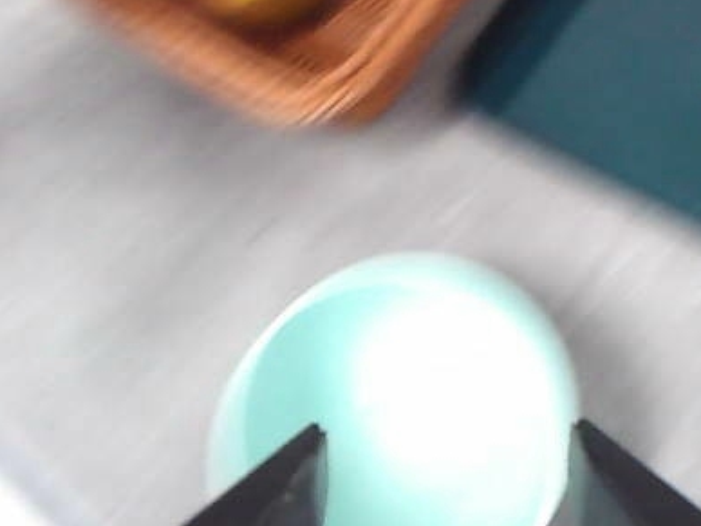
### I'd like the distance from the camera to the bowl at [396, 440].
The bowl at [396, 440] is at a depth of 32.3 cm.

### How much distance separates the camera from the spot at [452, 116]?
The depth of the spot at [452, 116] is 37.2 cm.

### Depth of the spot at [141, 24] from the viewer?
The camera is separated from the spot at [141, 24] by 36.8 cm.

### How much greater is the camera distance to the spot at [78, 449] than to the spot at [633, 521]?
Seen from the camera, the spot at [78, 449] lies further off than the spot at [633, 521] by about 28.2 cm.

### So how far away from us is the spot at [185, 141] in this picture?
As far as I can tell, the spot at [185, 141] is 41.7 cm from the camera.

### What's the z-distance of the spot at [401, 161] from the camera?
The depth of the spot at [401, 161] is 37.2 cm.

### depth from camera for the spot at [474, 349]
Seen from the camera, the spot at [474, 349] lies at a depth of 32.6 cm.

